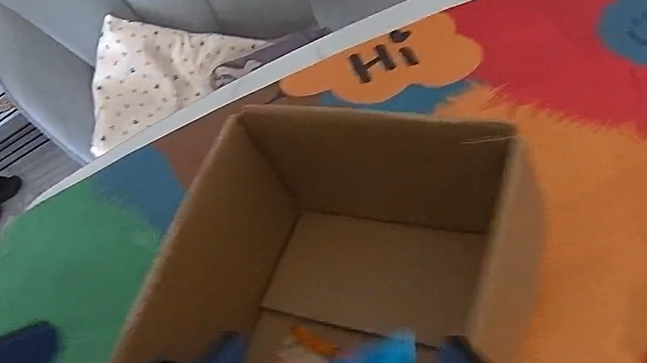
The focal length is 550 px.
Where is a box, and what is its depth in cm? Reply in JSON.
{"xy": [357, 225], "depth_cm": 34.0}
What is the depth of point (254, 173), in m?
0.31
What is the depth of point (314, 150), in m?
0.29
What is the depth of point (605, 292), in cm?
27.1
